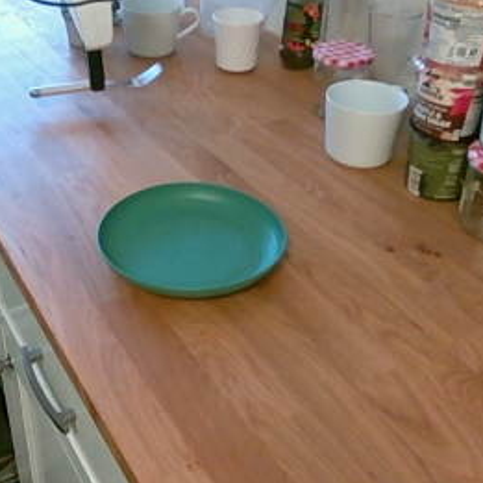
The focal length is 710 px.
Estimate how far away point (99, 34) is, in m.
0.903
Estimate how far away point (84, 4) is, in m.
0.884
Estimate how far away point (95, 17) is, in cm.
89.2
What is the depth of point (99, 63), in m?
1.015
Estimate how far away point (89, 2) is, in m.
0.884
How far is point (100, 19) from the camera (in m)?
0.895
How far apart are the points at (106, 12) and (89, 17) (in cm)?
2.2
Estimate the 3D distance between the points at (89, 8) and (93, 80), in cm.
16.0
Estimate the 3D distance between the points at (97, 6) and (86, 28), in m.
0.031
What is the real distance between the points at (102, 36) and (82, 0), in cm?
5.0
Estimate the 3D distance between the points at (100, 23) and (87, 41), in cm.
2.9
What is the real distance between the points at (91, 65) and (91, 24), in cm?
12.3
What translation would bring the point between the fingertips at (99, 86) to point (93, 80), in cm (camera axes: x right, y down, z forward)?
-0.6, -0.5, -1.9
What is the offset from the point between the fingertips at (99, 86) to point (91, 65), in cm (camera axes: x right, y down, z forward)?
-0.7, -2.3, -3.8
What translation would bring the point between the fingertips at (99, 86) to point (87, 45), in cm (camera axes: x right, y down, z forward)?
0.0, -2.8, -14.3
